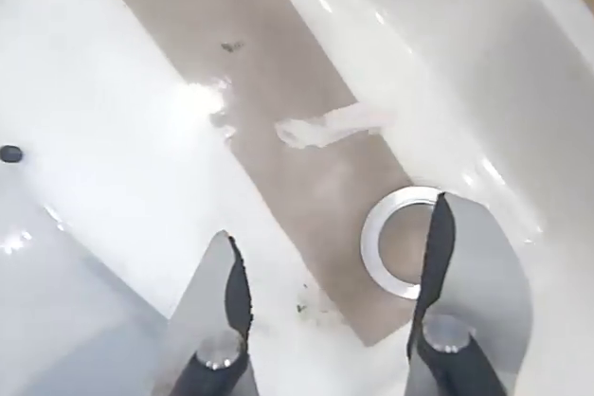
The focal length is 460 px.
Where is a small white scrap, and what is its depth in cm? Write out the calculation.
Pixel: (338, 127)
Edge pixels: (280, 139), (389, 113)
Apparent size = √((389 − 280)² + (139 − 113)²) = 112 px
Actual size ≈ 4.9 cm
Distance = focal length × actual size ÷ apparent size = 460 × 4.9 ÷ 112 = 20.1 cm
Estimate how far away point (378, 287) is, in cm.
21.1
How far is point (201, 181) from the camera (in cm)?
20.4
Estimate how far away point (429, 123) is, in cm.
20.3
